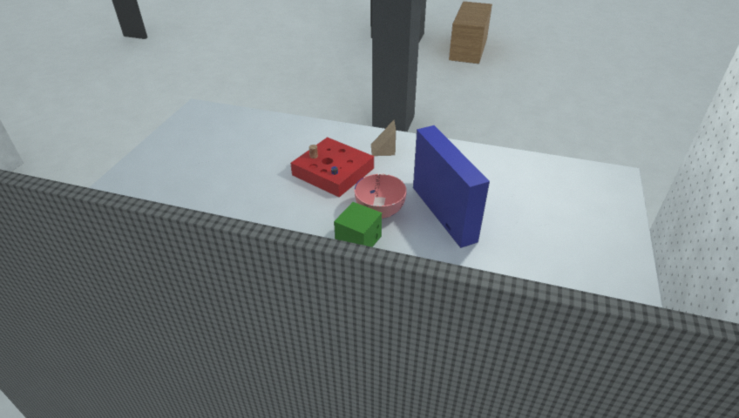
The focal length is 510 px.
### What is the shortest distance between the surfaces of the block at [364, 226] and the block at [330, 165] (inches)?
3.9

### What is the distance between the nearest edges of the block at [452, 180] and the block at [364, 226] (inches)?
5.2

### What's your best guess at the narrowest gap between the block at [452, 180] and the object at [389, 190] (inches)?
1.9

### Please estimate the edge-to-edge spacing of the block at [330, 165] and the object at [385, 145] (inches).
1.5

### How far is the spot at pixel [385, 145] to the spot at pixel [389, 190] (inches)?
6.7

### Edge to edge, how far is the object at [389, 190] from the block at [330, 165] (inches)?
1.9

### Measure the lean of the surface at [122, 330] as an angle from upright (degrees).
0

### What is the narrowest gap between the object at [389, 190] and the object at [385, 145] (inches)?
6.2

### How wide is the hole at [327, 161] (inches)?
1.1

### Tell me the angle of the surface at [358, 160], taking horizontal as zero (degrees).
1

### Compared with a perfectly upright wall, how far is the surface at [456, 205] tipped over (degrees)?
0

